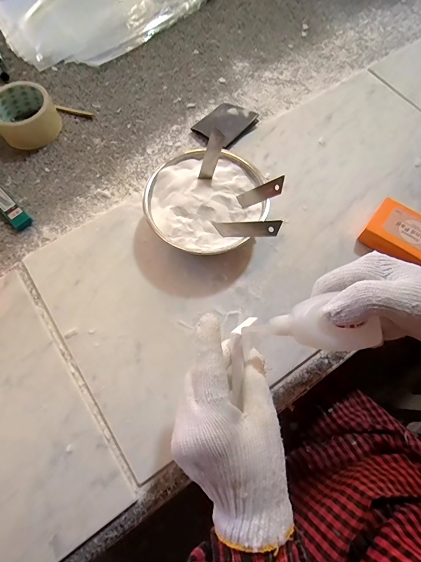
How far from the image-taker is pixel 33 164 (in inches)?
19.26

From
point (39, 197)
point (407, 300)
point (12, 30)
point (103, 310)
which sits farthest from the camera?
point (12, 30)

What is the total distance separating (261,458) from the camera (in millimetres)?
230

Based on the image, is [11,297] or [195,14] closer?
[11,297]

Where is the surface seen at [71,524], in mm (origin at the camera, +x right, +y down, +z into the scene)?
(-134, 234, 312)

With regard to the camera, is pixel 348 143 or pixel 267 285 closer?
pixel 267 285

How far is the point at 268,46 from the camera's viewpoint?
0.588m

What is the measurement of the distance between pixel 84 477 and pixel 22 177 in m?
0.412

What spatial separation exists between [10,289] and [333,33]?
0.692 metres

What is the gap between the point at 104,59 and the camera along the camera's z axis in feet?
1.897

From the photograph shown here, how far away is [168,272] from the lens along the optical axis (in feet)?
1.340

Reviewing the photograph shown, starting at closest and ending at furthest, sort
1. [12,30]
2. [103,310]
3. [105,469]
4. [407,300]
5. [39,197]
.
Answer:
1. [407,300]
2. [105,469]
3. [103,310]
4. [39,197]
5. [12,30]

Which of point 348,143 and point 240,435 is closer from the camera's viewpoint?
point 240,435

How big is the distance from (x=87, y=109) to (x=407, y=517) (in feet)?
2.146

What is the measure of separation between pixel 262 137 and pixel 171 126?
0.480ft

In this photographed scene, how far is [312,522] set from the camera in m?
0.330

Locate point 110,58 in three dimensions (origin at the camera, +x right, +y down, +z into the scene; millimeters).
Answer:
(-179, -397, 580)

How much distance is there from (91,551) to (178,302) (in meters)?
0.258

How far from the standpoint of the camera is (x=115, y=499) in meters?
0.320

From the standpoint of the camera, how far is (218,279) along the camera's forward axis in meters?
0.403

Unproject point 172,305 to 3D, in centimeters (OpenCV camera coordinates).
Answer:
(-4.6, 2.9, 39.1)

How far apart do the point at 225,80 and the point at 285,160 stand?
20.3cm

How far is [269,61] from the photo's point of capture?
0.570 metres
